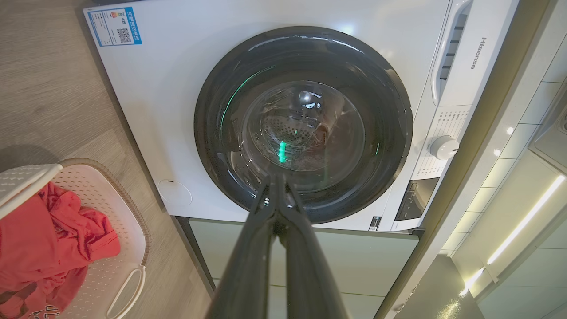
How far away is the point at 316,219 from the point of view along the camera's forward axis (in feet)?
2.01

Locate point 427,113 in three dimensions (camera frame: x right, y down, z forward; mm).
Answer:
(294, -95, 440)

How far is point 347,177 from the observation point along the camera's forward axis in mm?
560

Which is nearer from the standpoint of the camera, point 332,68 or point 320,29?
point 320,29

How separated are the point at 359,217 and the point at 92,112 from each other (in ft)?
2.41

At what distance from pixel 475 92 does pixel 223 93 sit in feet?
1.64

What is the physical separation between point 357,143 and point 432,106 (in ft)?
0.54

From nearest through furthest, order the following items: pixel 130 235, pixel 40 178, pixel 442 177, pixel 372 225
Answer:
pixel 40 178 < pixel 130 235 < pixel 442 177 < pixel 372 225

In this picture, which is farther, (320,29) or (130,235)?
(130,235)

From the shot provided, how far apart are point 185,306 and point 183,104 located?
91.0 centimetres

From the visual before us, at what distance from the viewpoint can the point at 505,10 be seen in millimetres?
329

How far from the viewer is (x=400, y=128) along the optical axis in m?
0.43

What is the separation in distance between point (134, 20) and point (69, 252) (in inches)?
18.17

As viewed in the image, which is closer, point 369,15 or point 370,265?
point 369,15

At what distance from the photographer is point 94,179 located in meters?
0.38

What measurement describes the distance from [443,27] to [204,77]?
45.7 centimetres

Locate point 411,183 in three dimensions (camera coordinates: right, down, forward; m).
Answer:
(0.321, 0.061, 0.549)

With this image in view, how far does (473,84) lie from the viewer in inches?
15.73

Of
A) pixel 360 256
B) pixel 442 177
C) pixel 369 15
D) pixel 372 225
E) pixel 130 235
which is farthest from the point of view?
pixel 360 256

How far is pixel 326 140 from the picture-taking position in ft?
1.73

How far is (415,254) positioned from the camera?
731 millimetres

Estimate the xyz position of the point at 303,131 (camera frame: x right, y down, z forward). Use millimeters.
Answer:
(47, -67, 523)

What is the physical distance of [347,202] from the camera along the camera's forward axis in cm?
57.6
